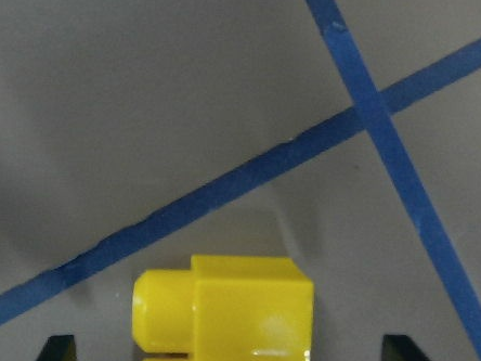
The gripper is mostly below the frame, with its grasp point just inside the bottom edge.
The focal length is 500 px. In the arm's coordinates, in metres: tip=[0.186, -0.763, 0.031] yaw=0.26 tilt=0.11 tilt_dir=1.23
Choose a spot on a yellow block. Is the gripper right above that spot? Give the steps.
Yellow block: pixel (236, 313)
Spot straight below the gripper: (231, 344)
Gap right in the image: about 0.002 m
Gap up in the image: about 0.010 m
Image right, in the arm's axes = (cos(yaw), sin(yaw)) = (cos(0.26), sin(0.26)) = (0.966, 0.257)
Image up, in the arm's axes = (-sin(yaw), cos(yaw)) = (-0.257, 0.966)
Move = gap right * image right + gap up * image up = 0.002 * (0.966, 0.257) + 0.010 * (-0.257, 0.966) = (-0.001, 0.010) m
New position = tip + move = (0.186, -0.763) + (-0.001, 0.010) = (0.185, -0.753) m
Distance to move = sqrt((-0.001)^2 + 0.010^2) = 0.010 m
Lined up (within 0.02 m)? 0.010 < 0.02, so yes
